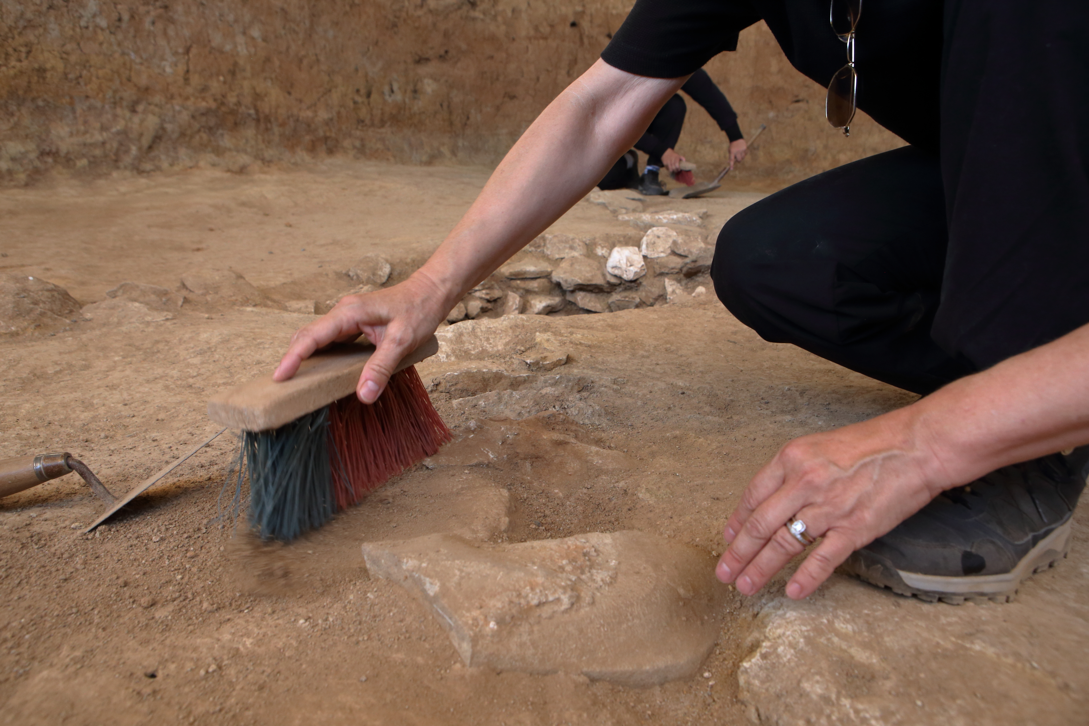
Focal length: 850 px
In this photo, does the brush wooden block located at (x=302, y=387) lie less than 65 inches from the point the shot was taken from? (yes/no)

Yes.

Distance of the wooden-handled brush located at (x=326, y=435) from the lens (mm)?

835 millimeters.

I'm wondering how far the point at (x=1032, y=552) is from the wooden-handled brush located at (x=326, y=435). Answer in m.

0.653 meters.

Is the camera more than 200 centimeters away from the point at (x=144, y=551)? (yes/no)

No.

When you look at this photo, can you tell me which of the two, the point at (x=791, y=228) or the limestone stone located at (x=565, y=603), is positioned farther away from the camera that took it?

The point at (x=791, y=228).

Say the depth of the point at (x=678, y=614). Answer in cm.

71.5 centimeters.

